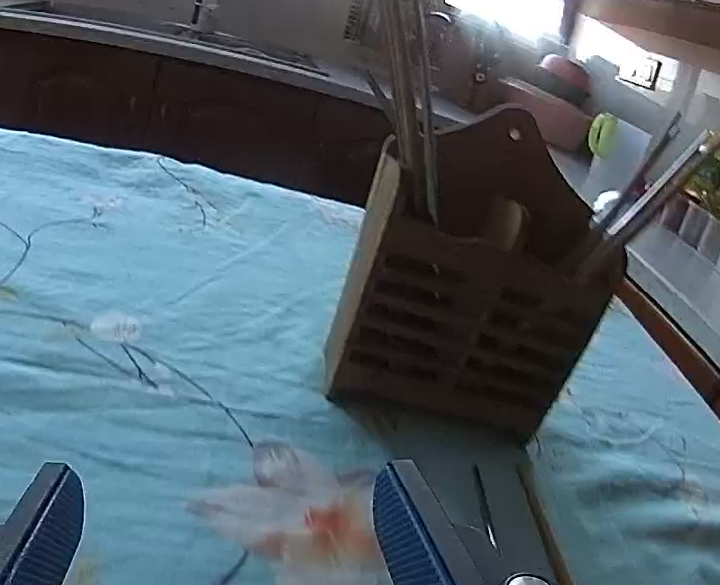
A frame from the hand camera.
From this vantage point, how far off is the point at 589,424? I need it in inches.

approximately 16.9 in

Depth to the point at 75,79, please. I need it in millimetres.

approximately 1159 mm

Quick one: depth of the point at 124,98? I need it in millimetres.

approximately 1204 mm

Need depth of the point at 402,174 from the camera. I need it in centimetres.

approximately 30.4 cm

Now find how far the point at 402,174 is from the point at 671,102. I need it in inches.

approximately 58.9 in

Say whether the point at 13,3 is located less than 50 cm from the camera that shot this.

no

